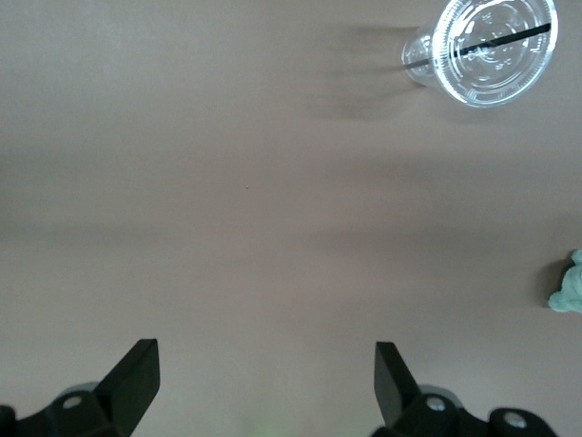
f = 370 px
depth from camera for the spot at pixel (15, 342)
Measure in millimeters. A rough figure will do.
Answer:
Somewhere near 534 mm.
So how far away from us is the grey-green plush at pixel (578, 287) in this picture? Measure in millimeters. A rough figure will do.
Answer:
Somewhere near 473 mm.
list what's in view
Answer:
A clear cup with a black straw, part of a pale teal object at the right edge, and two black gripper fingers on a plain light surface.
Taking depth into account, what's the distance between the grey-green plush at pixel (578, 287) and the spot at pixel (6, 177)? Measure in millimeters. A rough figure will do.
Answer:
Approximately 742 mm.
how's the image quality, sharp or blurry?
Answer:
Fairly sharp, a bit grainy
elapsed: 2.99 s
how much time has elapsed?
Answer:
2.99 s
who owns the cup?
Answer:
Can't tell from a photo who the cup belongs to.
